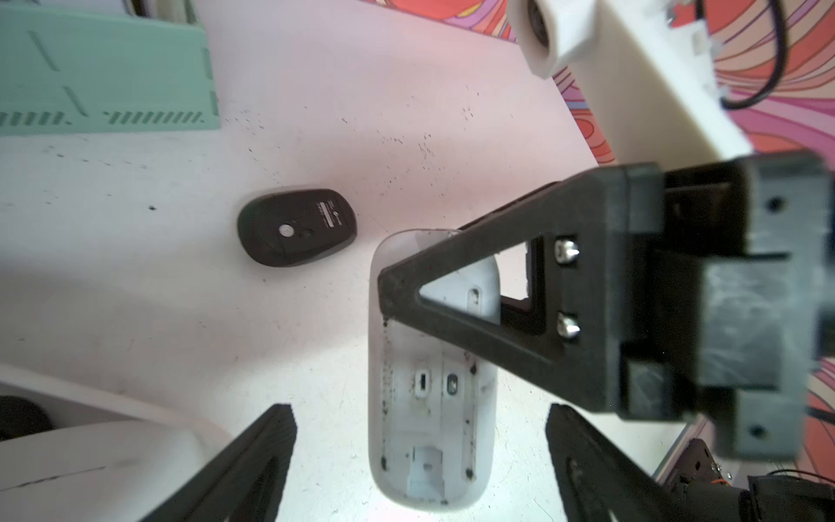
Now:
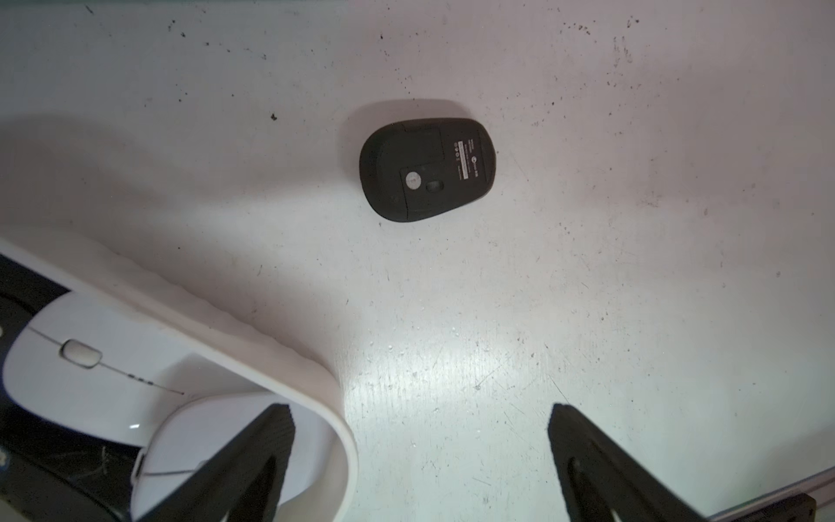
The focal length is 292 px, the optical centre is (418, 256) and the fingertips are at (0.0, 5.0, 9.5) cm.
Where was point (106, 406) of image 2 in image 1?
out of view
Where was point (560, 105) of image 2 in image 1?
[395, 182]
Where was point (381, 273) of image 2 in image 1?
[270, 323]
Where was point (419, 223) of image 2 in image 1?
[300, 270]
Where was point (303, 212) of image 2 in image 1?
[183, 280]
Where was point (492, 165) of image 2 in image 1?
[352, 218]
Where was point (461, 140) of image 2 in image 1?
[322, 201]
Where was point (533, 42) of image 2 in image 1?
[366, 148]
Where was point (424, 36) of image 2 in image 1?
[284, 148]
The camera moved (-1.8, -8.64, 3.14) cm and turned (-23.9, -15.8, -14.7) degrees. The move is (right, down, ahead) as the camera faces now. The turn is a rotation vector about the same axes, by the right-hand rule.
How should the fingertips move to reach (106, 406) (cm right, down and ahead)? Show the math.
Same point in image 1: out of view, so can't triangulate
Depth by eye ≈ 13.7 cm
Right of the camera ≈ -14.7 cm
Down from the camera ≈ 6.6 cm
From the fingertips = (right, down, depth) - fingertips = (-14.7, 6.6, 13.7) - (0.0, 5.0, 9.5) = (-14.7, 1.6, 4.2) cm
Between the fingers? no
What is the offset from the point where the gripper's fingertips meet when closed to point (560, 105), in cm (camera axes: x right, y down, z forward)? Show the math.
Same point in image 1: (395, 182)
Lens distortion: small
With the camera's turn undone = (395, 182) rotated by (23.9, 15.8, 14.7) degrees = (525, 30)
Shift in y = 30 - 105 = -75 px
Pixels from centre = 30 - 256 = -226 px
Depth = (focal length × move down - pixels from centre × move ahead) / shift = (292 × (-8.64) - (-226) × 3.14) / (-75) = (-2522.88 - (-709.64)) / (-75) = -1813.24 / (-75) = 24.2 cm
Right of the camera ≈ 11.7 cm
Down from the camera ≈ -11.7 cm
From the fingertips = (right, down, depth) - fingertips = (11.7, -11.7, 24.2) - (0.0, 5.0, 9.5) = (11.7, -16.7, 14.7) cm
Between the fingers? no
